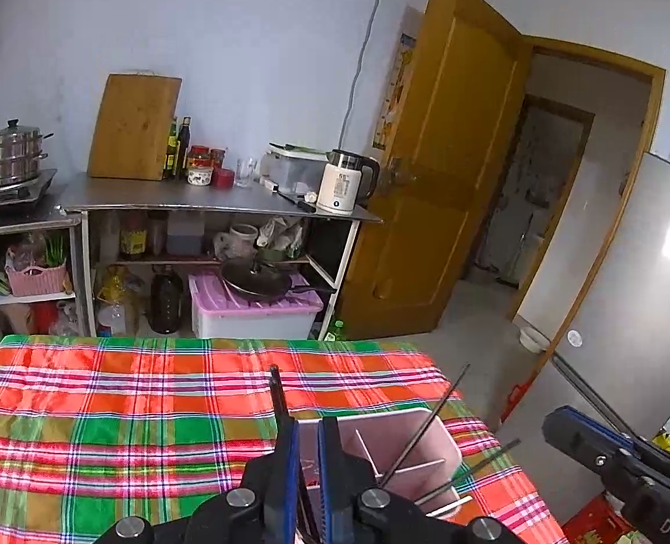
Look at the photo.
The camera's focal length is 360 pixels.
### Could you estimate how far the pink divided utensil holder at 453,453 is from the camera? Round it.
Around 27 cm

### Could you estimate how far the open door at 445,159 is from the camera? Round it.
Around 163 cm

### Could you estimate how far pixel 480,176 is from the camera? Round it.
Around 181 cm

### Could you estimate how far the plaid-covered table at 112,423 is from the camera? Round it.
Around 32 cm

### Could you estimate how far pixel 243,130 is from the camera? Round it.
Around 148 cm

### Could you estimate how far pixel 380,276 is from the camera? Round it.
Around 179 cm

